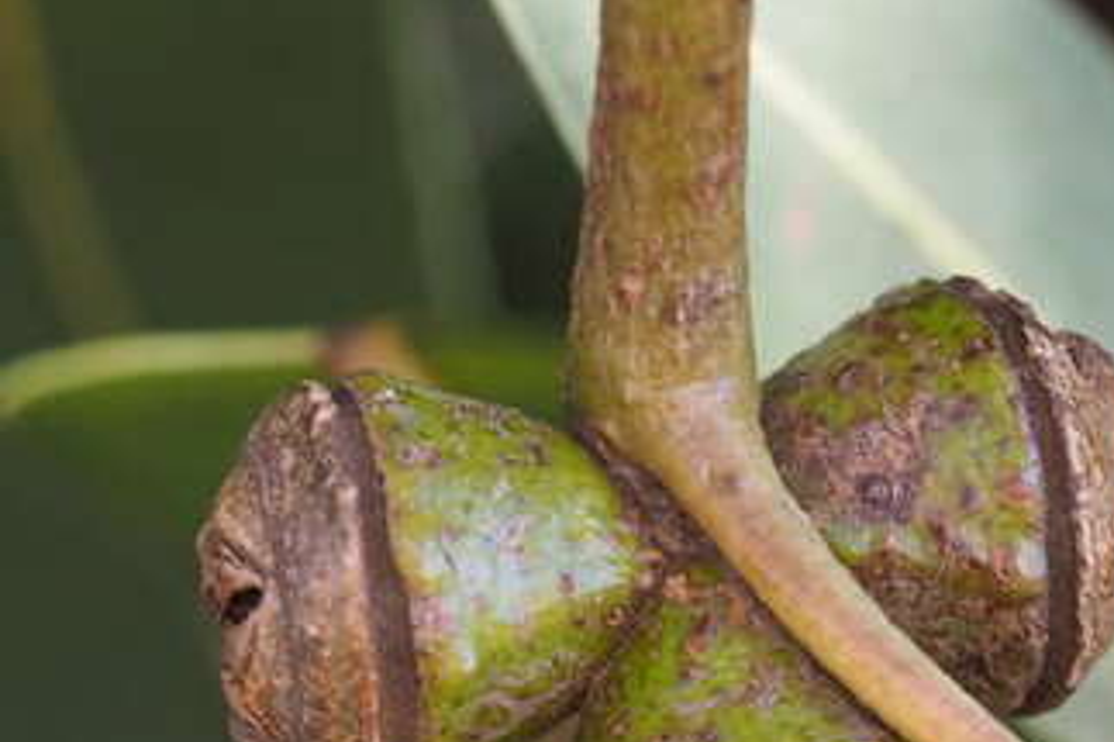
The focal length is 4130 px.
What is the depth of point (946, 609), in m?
0.122
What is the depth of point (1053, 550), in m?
0.121
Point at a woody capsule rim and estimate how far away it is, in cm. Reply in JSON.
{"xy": [1070, 484], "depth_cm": 12.1}
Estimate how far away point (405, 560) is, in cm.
11.7
